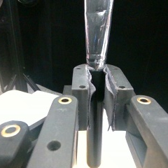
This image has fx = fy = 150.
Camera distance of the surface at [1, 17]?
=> I'd estimate 1.105m.
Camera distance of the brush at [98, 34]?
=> I'd estimate 0.088m.
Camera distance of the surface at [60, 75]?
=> I'd estimate 1.255m.
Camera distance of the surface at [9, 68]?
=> I'd estimate 1.291m.
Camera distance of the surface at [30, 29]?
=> I'd estimate 1.207m.
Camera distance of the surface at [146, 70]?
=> I'd estimate 0.952m.
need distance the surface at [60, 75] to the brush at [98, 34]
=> It comes to 1.185m.
